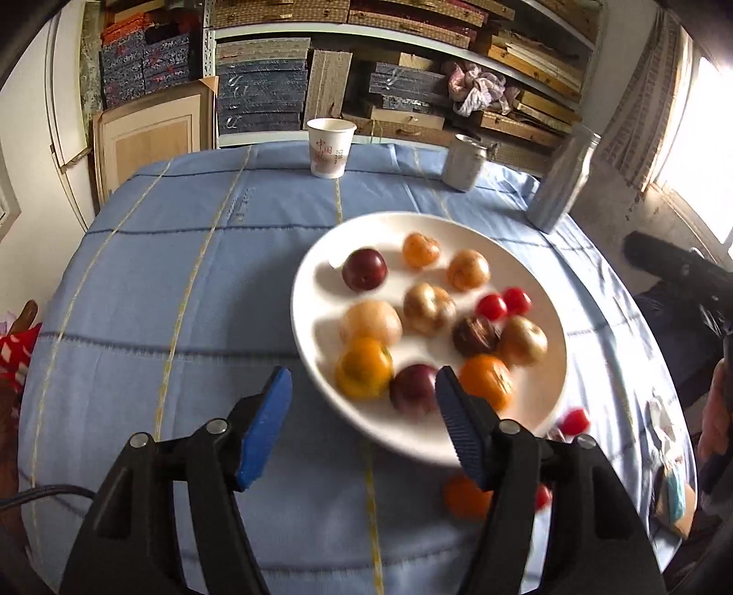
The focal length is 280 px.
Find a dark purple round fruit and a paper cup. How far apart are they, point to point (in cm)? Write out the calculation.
Dark purple round fruit: at (365, 267), depth ≈ 23.0 cm
Paper cup: at (329, 135), depth ≈ 34.0 cm
Gap in the image plane ≈ 20.9 cm
Depth gap = 34.0 - 23.0 = 11.0 cm
Straight-line distance = sqrt(gap in the image plane^2 + depth gap^2) = sqrt(20.9^2 + 11.0^2) = 23.6 cm
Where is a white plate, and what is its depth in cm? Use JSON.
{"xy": [321, 296], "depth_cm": 23.4}
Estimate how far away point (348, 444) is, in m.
0.18
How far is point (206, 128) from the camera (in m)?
0.85
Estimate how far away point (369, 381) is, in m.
0.17
